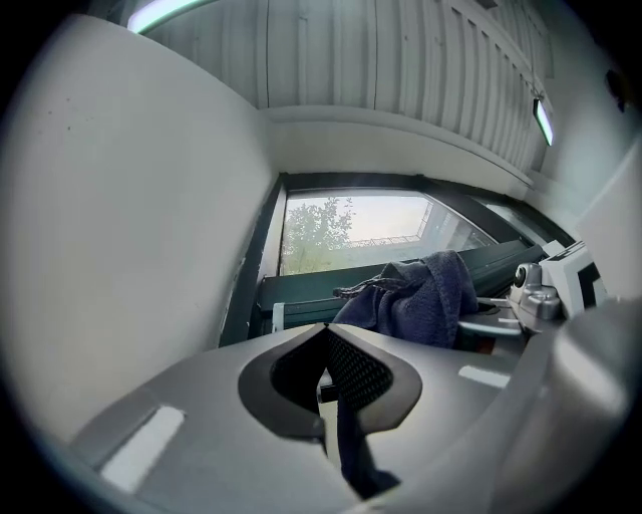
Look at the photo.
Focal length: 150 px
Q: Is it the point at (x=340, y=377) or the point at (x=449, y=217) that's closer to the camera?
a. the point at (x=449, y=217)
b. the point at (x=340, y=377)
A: b.
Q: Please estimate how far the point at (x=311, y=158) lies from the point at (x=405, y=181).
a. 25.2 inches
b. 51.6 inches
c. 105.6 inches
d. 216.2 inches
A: a.
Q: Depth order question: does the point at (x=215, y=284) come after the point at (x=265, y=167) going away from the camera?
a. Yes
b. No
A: b.
